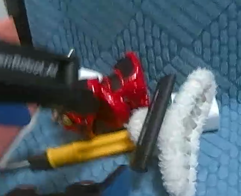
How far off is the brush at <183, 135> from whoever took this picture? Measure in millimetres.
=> 219 millimetres
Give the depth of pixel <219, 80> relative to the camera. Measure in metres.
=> 0.289 metres
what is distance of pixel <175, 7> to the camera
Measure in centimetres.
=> 26.5 centimetres
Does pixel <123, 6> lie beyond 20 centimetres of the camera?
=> Yes
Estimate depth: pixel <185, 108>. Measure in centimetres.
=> 22.8 centimetres
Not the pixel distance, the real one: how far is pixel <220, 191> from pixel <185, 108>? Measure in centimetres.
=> 7.5 centimetres
